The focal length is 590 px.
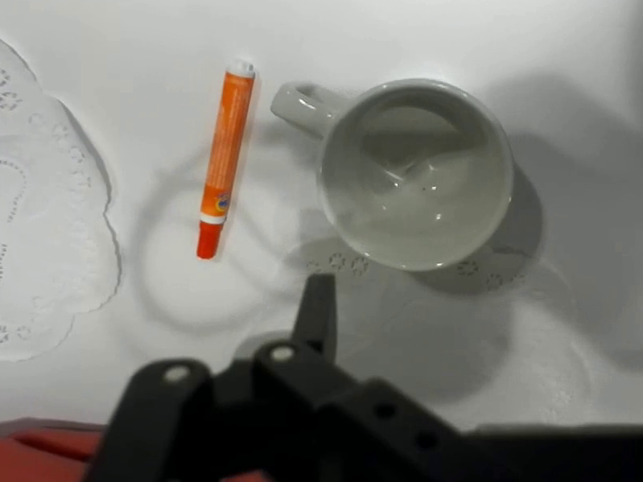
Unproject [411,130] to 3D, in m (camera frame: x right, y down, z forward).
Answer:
(0.055, -0.067, 0.353)

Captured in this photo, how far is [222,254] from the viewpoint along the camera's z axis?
417mm

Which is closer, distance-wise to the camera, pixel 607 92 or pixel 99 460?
pixel 99 460

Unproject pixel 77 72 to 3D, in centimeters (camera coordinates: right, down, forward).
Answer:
(-15.1, -10.6, 38.6)

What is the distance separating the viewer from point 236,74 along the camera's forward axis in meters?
0.356

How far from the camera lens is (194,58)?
369 millimetres

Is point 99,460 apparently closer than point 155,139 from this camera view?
Yes

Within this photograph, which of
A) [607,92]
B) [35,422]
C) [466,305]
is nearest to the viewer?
[607,92]

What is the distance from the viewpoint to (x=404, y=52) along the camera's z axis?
0.344 metres

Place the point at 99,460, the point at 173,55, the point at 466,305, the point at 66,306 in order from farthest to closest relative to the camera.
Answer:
1. the point at 66,306
2. the point at 466,305
3. the point at 173,55
4. the point at 99,460

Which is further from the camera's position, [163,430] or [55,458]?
[55,458]

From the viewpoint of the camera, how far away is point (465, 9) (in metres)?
0.329

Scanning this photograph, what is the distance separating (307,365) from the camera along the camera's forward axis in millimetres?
113

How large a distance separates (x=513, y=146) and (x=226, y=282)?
216 mm

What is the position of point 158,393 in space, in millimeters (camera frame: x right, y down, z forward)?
(-28, 26, 106)

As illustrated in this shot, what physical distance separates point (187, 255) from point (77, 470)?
17.8 centimetres

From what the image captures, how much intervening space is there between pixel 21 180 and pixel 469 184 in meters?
0.298

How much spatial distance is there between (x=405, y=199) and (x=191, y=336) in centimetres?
19.3

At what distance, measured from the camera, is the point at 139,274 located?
17.12 inches

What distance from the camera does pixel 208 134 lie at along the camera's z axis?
38.6 centimetres

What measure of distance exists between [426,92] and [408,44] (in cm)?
4.7

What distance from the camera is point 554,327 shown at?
39.3 centimetres

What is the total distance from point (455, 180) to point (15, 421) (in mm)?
405
